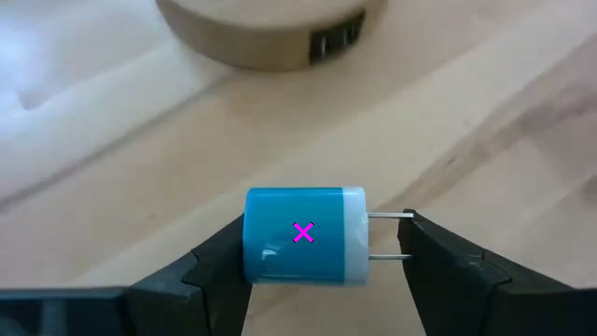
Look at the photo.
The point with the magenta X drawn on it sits 3 centimeters from the gripper's fingertips.
